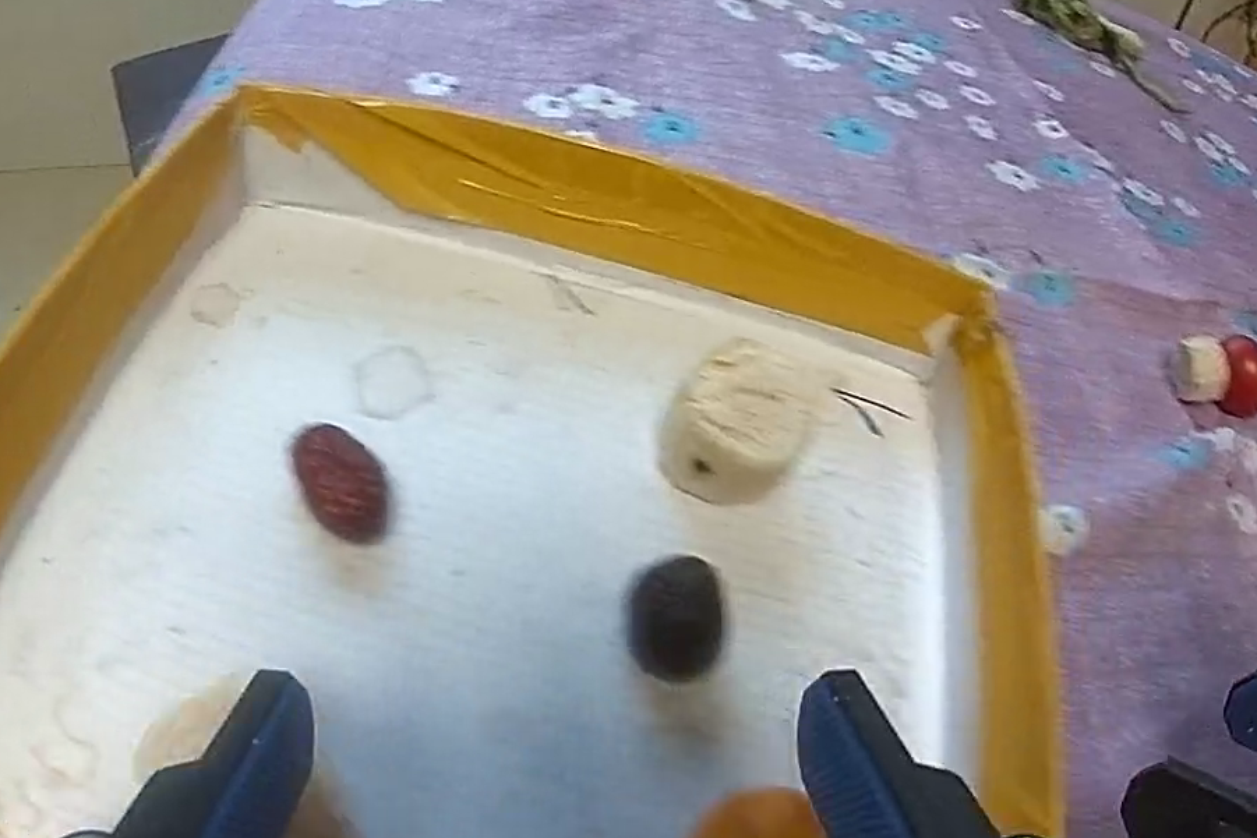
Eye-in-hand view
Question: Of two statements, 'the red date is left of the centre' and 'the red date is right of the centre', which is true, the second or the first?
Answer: The first.

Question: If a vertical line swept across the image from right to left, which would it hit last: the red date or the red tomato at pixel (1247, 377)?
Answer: The red date.

